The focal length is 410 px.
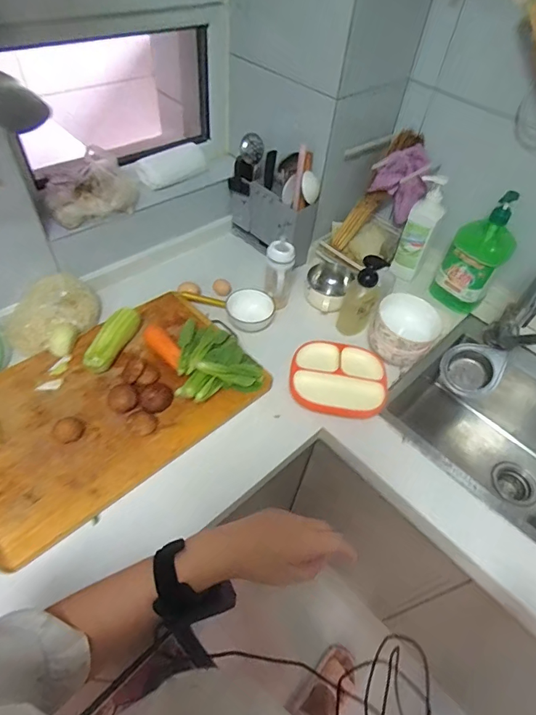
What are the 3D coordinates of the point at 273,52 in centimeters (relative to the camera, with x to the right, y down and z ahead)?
(1.6, -81.5, 109.3)

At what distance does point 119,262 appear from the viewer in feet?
3.484

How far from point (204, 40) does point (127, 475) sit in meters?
1.058

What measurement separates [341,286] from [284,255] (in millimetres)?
197

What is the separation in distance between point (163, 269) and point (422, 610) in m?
1.186

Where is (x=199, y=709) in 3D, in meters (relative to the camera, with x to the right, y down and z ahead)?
(-0.070, 0.360, 0.419)

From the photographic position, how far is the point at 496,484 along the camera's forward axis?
3.467 ft

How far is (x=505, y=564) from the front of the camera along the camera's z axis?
695 millimetres

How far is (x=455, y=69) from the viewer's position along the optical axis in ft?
2.992

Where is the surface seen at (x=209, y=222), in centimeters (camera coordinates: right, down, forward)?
(-16.8, -38.5, 116.3)

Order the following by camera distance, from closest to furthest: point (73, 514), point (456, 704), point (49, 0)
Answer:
point (73, 514) → point (49, 0) → point (456, 704)

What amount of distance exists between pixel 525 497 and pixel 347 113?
101.9cm

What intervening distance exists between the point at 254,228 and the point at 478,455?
888mm

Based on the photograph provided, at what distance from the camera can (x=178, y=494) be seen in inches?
29.68

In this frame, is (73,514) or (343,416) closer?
(73,514)

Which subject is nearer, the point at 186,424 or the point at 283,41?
the point at 186,424

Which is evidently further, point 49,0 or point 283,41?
point 283,41

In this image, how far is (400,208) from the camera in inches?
43.03

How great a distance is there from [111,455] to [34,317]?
1.254 ft

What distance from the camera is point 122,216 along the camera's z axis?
0.980 metres

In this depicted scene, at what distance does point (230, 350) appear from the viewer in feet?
2.778

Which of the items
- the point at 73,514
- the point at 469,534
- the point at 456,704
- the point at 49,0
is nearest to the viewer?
the point at 73,514

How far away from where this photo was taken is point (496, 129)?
3.063 feet
